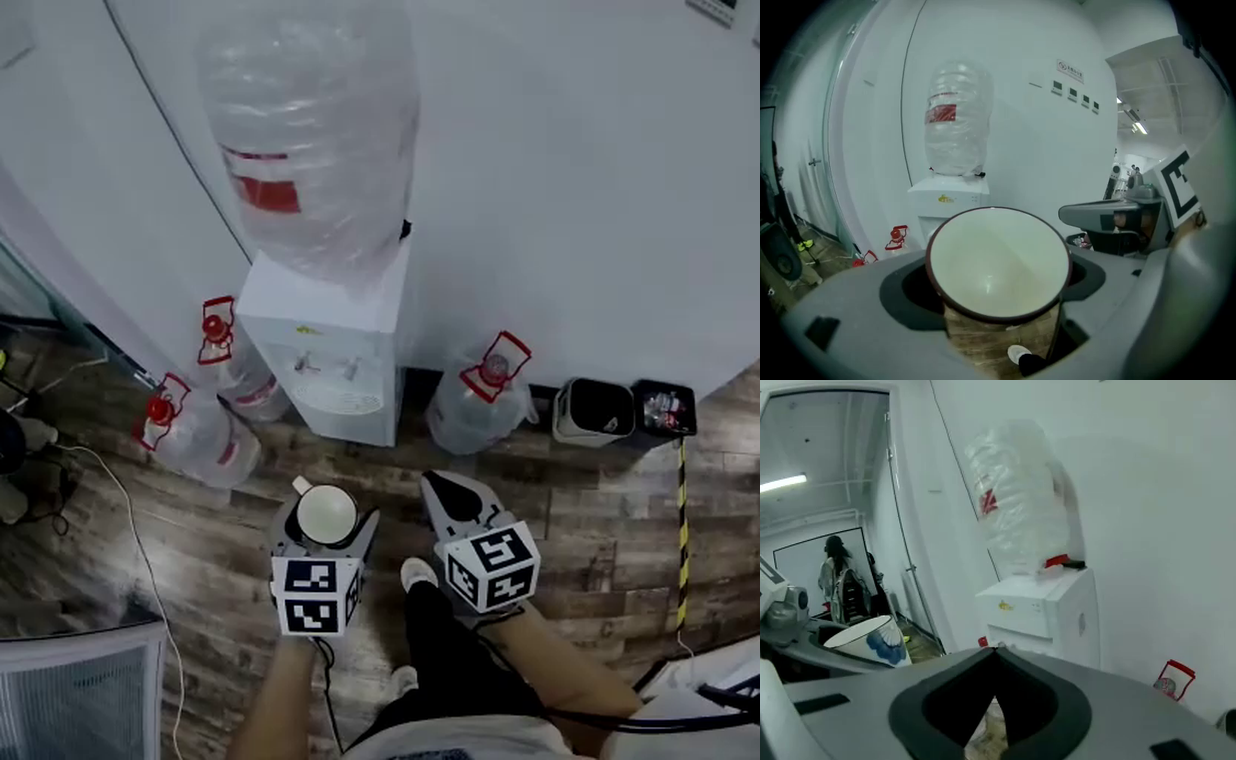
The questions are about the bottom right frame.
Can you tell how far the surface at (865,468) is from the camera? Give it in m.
roughly 2.369 meters

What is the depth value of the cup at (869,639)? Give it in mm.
roughly 109 millimeters

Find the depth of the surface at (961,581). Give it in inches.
roughly 39.3 inches

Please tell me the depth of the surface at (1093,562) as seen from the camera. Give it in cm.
roughly 50.8 centimeters

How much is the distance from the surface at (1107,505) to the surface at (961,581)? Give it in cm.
roughly 84.4 centimeters

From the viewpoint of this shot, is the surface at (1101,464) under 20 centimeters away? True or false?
false

